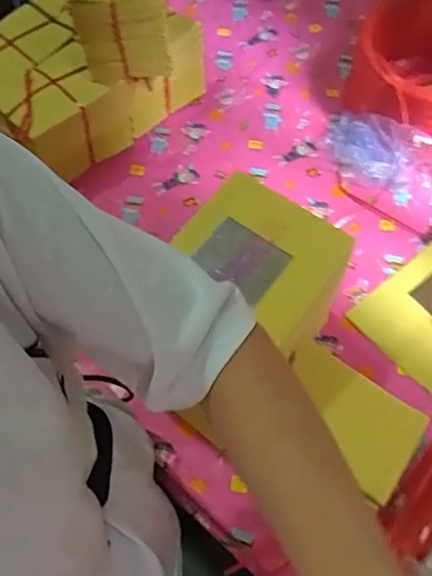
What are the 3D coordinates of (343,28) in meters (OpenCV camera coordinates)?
(0.237, -0.484, 1.047)

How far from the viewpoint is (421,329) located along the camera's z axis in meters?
0.746

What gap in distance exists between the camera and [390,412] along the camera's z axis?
25.05 inches

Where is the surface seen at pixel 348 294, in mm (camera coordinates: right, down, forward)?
(183, 8, 778)

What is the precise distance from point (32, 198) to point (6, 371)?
0.083m

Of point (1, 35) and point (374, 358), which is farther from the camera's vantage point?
point (1, 35)

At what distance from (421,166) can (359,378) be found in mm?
381

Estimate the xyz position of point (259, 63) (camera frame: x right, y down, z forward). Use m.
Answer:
(0.079, -0.411, 1.024)

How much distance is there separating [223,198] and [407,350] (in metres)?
0.310

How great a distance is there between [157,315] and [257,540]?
1.397 ft

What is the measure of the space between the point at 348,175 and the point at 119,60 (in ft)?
1.250

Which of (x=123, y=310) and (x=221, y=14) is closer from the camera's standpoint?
(x=123, y=310)

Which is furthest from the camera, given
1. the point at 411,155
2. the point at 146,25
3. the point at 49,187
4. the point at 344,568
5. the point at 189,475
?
the point at 411,155

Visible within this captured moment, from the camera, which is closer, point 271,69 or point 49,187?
point 49,187

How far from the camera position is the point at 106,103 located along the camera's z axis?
877 millimetres

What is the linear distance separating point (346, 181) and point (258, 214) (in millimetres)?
296

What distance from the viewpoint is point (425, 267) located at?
0.796 metres

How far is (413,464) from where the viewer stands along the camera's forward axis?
2.162 feet

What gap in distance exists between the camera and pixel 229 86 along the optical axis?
1003mm

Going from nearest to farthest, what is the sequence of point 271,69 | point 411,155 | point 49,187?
point 49,187 < point 411,155 < point 271,69

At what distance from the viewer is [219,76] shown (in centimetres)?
102.4

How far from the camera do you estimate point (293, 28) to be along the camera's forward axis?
3.463 feet

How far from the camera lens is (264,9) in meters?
1.086
